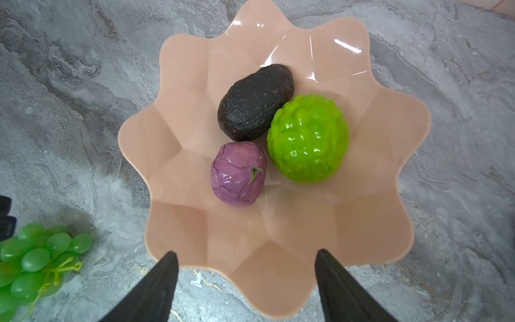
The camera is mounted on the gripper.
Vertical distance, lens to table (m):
0.21
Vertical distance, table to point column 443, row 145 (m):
0.00
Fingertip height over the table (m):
0.11
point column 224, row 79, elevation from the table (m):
0.03
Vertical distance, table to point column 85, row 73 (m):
0.00
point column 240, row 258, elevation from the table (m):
0.04
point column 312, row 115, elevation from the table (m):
0.08
